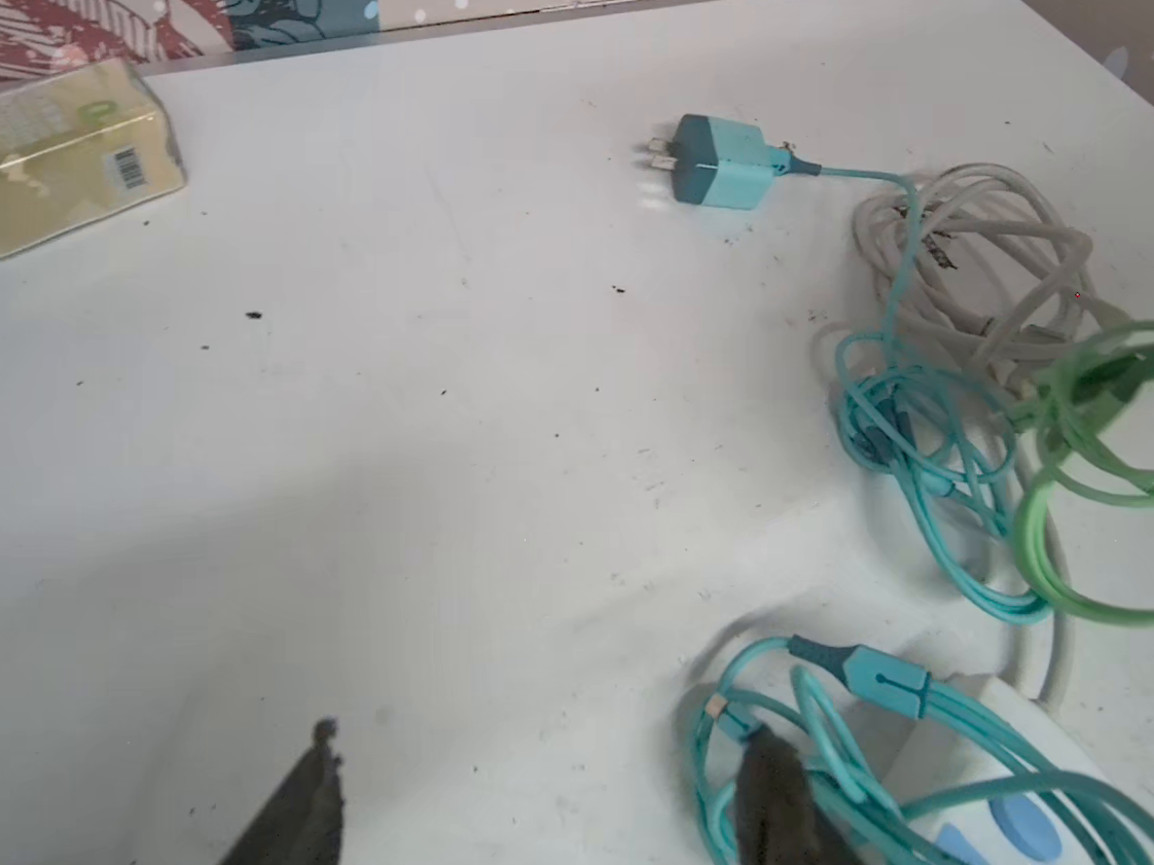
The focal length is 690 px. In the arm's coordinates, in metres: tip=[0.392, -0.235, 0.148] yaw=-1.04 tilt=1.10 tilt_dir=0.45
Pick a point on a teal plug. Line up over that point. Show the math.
Teal plug: at (718, 157)
Going straight down, the gripper lands at: (453, 855)
Error right in the image: about 0.114 m
Error up in the image: about 0.275 m
Image right, in the arm's axes = (cos(yaw), sin(yaw)) = (cos(-1.04), sin(-1.04)) = (0.506, -0.862)
Image up, in the arm's axes = (-sin(yaw), cos(yaw)) = (0.862, 0.506)
Move = error right * image right + error up * image up = 0.114 * (0.506, -0.862) + 0.275 * (0.862, 0.506) = (0.295, 0.041) m
Target = tip + move = (0.392, -0.235) + (0.295, 0.041) = (0.687, -0.194) m
Distance to move = sqrt(0.295^2 + 0.041^2) = 0.298 m
Lined up already (within 0.02 m)? 0.298 >= 0.02, so no
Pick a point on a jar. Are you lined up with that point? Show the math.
Jar: at (12, 167)
Going straight down, the gripper lands at: (453, 855)
Error right in the image: about -0.180 m
Error up in the image: about 0.199 m
Image right, in the arm's axes = (cos(yaw), sin(yaw)) = (cos(-1.04), sin(-1.04)) = (0.506, -0.862)
Image up, in the arm's axes = (-sin(yaw), cos(yaw)) = (0.862, 0.506)
Move = error right * image right + error up * image up = -0.180 * (0.506, -0.862) + 0.199 * (0.862, 0.506) = (0.080, 0.256) m
Target = tip + move = (0.392, -0.235) + (0.080, 0.256) = (0.472, 0.021) m
Distance to move = sqrt(0.080^2 + 0.256^2) = 0.268 m
Lined up (within 0.02 m)? 0.268 >= 0.02, so no
